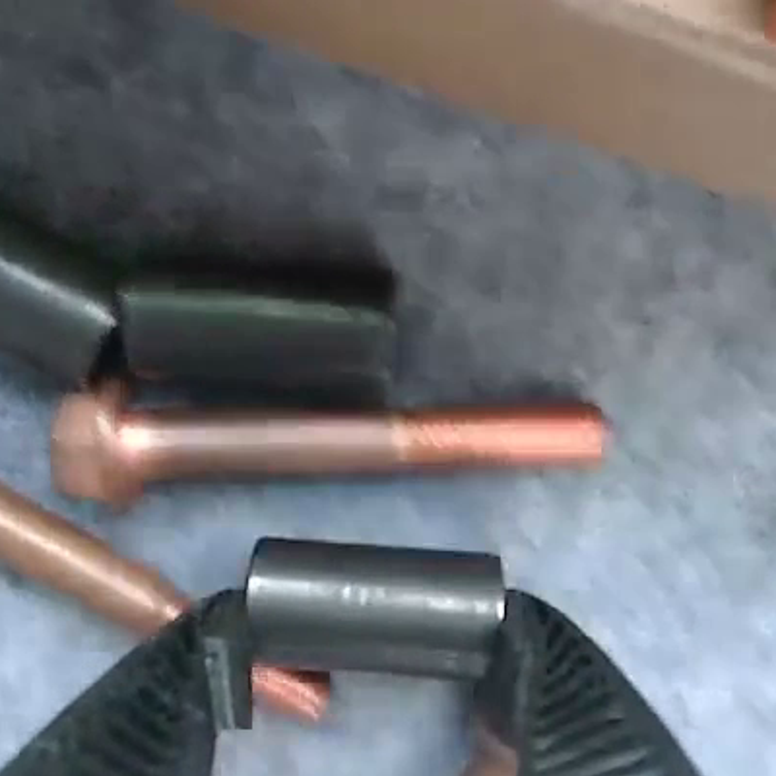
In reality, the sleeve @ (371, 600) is 1.6 cm wide.
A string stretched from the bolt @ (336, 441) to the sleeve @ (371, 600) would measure 2.2 cm.
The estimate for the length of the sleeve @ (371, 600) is 3.3 cm.
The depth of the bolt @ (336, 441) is 12.0 cm.
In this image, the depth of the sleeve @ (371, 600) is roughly 11.3 cm.
